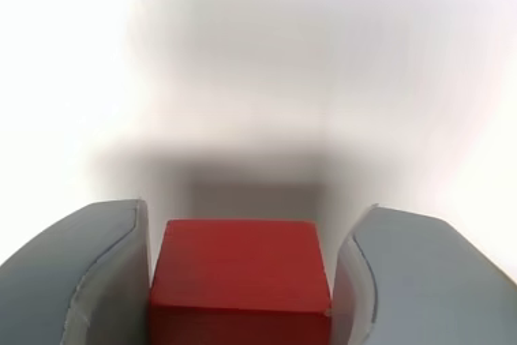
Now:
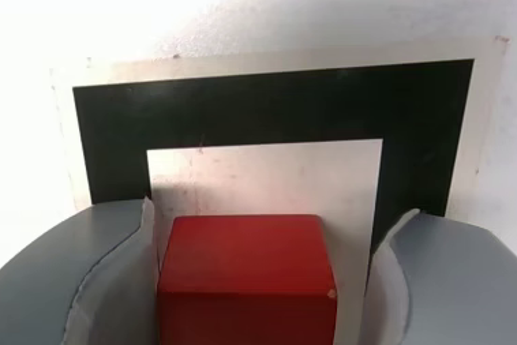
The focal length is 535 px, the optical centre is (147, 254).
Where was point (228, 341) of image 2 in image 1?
moved
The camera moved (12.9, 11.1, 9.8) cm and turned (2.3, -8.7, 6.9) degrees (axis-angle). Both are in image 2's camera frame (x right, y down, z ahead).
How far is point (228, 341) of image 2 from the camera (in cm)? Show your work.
In image 1: it moved, so can't triangulate
Estimated depth ≈ 12.2 cm
